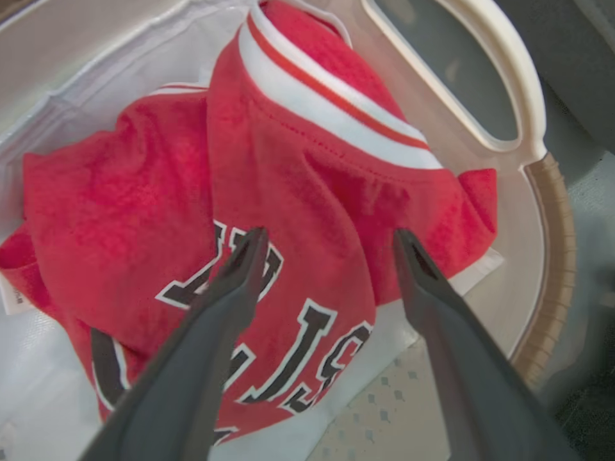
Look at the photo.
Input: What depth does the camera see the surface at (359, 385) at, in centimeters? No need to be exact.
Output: 19 centimeters.
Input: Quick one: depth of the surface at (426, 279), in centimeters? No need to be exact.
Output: 8 centimeters.
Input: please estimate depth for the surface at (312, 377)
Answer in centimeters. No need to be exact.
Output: 13 centimeters.
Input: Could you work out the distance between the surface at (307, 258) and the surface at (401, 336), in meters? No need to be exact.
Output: 0.11 meters.
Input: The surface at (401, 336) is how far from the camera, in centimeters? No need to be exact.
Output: 19 centimeters.
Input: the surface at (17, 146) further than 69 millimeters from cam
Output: Yes.
